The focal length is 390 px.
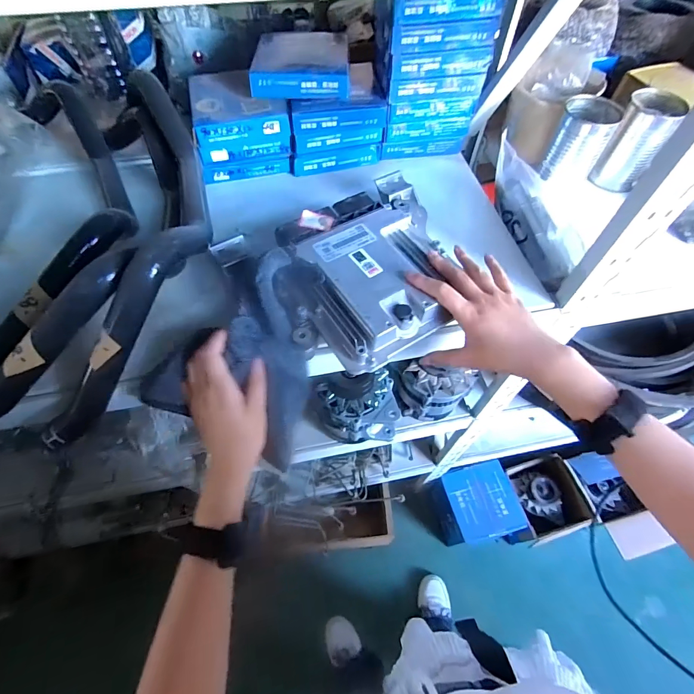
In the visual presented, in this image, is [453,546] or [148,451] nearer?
[148,451]

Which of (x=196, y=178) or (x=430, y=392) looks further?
(x=430, y=392)

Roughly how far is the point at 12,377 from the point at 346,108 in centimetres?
51.0

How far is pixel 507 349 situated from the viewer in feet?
1.167

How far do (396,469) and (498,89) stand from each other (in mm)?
884

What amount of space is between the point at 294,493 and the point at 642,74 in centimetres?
106.9

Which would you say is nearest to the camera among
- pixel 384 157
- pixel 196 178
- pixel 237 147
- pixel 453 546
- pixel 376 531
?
pixel 196 178

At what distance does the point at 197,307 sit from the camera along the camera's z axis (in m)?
0.487

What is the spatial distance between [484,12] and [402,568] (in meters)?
1.382

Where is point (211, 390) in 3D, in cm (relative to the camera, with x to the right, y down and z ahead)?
(-13.0, 4.2, 37.0)

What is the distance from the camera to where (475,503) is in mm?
1172

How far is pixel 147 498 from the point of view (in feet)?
3.309

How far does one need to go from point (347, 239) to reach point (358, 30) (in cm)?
49.9

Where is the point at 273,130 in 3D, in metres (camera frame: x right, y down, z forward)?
(-0.103, -0.305, 0.543)

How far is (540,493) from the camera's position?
1.236m

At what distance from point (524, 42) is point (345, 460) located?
2.968 ft

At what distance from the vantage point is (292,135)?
0.556 meters

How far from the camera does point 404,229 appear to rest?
467 millimetres

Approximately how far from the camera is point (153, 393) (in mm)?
380

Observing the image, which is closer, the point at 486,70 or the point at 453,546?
the point at 486,70

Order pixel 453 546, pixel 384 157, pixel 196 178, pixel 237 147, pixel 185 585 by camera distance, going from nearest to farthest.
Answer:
pixel 185 585 → pixel 196 178 → pixel 237 147 → pixel 384 157 → pixel 453 546

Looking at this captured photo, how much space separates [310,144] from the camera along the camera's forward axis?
1.857 feet

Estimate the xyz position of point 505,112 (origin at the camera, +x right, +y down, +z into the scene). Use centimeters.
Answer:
(23.4, -34.6, 56.9)
